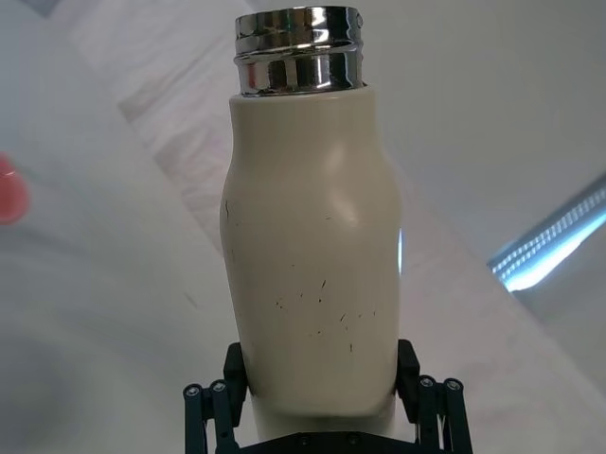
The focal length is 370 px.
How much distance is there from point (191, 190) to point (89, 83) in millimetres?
269

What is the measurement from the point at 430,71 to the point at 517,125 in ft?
0.671

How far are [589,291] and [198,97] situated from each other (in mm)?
857

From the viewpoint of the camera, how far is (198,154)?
2.212ft

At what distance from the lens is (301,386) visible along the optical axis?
136 mm

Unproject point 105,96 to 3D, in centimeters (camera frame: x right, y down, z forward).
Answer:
(-37.7, -25.6, 69.5)

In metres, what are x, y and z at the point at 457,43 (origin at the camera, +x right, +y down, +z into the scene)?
(0.298, -0.375, 0.727)

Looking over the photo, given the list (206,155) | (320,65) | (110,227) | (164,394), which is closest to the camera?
(320,65)

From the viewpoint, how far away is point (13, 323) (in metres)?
0.225

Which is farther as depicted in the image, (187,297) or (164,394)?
(187,297)

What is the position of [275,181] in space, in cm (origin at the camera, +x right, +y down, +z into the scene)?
(-0.9, -1.5, 11.0)

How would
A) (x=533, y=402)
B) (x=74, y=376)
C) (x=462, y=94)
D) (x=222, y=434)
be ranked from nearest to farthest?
1. (x=222, y=434)
2. (x=74, y=376)
3. (x=533, y=402)
4. (x=462, y=94)

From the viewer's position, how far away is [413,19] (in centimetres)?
72.4

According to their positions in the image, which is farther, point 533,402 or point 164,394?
point 533,402

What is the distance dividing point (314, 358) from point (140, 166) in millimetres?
557

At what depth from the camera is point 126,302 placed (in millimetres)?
328

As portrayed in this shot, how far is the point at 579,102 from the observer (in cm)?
73.1

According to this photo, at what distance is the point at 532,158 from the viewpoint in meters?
0.740

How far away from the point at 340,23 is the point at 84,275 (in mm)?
293

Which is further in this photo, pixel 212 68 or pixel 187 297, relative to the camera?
pixel 212 68

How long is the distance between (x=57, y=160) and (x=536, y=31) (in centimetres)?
85.0

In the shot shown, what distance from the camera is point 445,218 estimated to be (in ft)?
1.878

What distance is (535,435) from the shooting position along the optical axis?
1.718 feet
